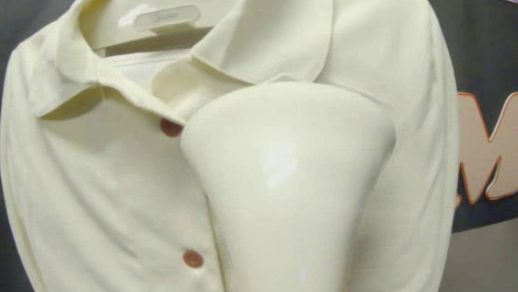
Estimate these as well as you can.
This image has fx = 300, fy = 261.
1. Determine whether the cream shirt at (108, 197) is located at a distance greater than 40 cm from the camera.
No.
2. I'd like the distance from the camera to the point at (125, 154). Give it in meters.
0.186 m.
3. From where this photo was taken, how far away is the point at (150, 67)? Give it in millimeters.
179 mm.
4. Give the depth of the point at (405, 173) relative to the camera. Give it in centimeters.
18.1 cm.
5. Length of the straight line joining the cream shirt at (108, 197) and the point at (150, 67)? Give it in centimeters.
10.2 cm.
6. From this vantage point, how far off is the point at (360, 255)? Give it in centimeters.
18.6 cm.
